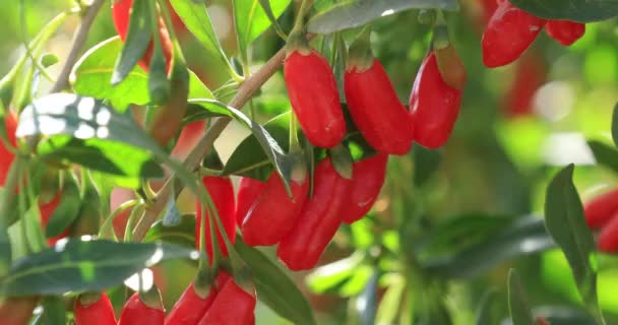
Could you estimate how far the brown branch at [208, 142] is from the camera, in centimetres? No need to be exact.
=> Roughly 34 cm.
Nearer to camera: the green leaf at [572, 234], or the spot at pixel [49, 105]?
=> The spot at pixel [49, 105].
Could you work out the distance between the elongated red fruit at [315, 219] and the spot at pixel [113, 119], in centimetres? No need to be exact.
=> Roughly 5 cm.
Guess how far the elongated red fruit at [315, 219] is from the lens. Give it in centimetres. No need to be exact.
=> Roughly 33 cm.
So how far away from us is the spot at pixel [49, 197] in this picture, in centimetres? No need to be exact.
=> Roughly 35 cm.
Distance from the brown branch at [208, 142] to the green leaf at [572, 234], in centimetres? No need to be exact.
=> Roughly 8 cm.
